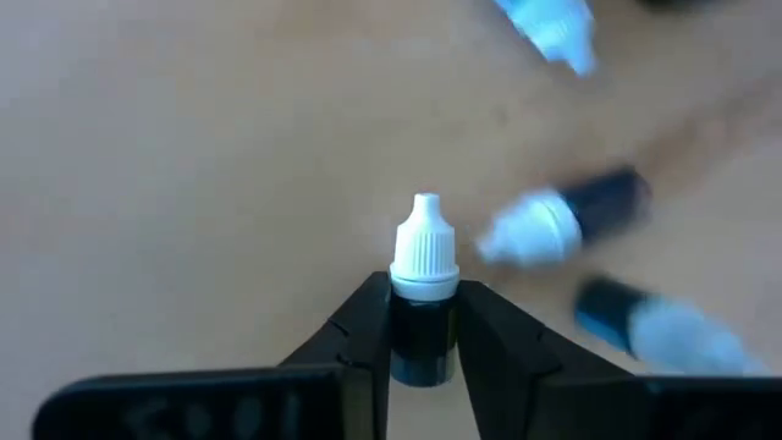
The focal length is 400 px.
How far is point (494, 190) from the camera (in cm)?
9.7
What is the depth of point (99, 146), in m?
0.079
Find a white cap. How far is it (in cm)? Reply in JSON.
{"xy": [424, 269], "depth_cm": 8.4}
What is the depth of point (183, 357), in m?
0.089
